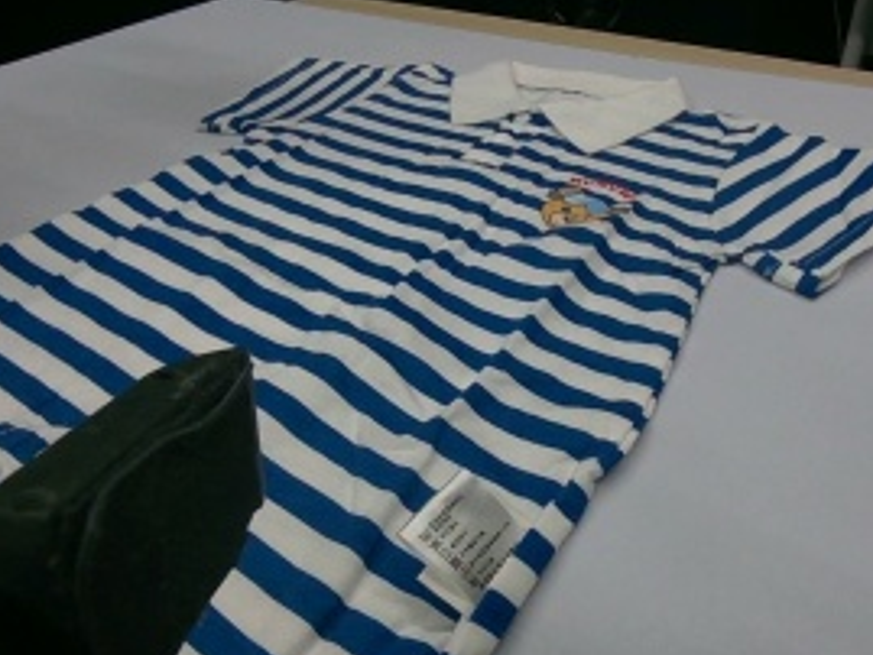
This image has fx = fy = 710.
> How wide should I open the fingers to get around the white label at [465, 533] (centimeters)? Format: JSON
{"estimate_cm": 2.3}
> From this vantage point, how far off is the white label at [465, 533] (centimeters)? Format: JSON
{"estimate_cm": 17.1}
